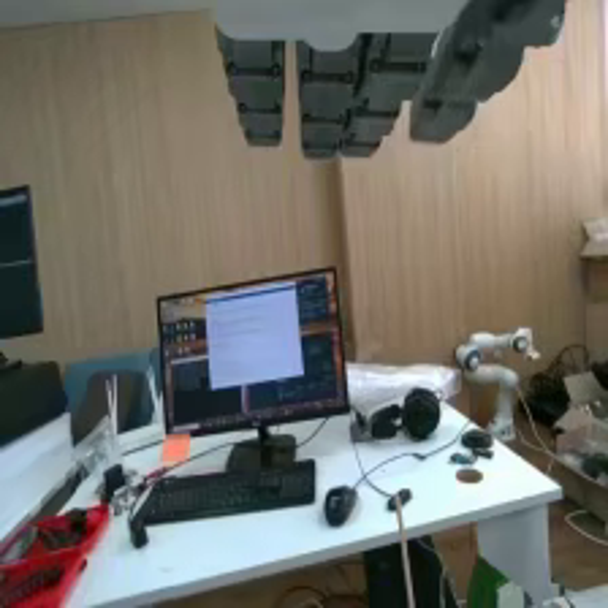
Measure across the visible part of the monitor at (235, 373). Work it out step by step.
True span ≈ 52.5 cm
Edge pixels: (164, 381), (343, 363)
Span in pixels = √((343 − 164)² + (381 − 363)²) = 180 px
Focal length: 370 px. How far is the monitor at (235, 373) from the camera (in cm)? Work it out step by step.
Depth = focal length × true span ÷ span in pixels = 370 × 52.5 ÷ 180 = 107.9 cm
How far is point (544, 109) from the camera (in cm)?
283.2
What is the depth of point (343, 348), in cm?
107.7
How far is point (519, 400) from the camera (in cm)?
290.9
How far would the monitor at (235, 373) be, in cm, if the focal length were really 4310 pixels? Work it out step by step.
Depth = focal length × true span ÷ span in pixels = 4310 × 52.5 ÷ 180 = 1257.1 cm
